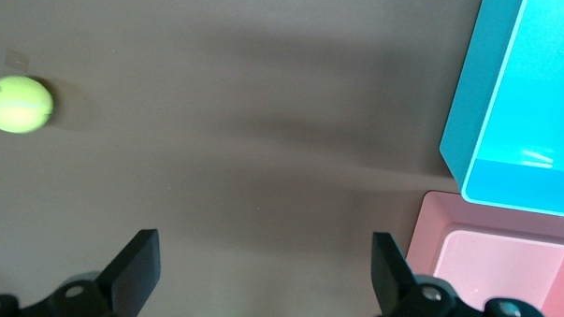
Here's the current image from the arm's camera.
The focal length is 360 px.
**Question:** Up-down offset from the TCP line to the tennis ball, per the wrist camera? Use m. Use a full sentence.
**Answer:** In the end effector frame, the vertical misalignment between the approach axis and the tennis ball is 0.035 m up.

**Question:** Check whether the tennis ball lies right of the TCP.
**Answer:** no

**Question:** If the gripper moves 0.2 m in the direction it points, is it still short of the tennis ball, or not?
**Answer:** yes

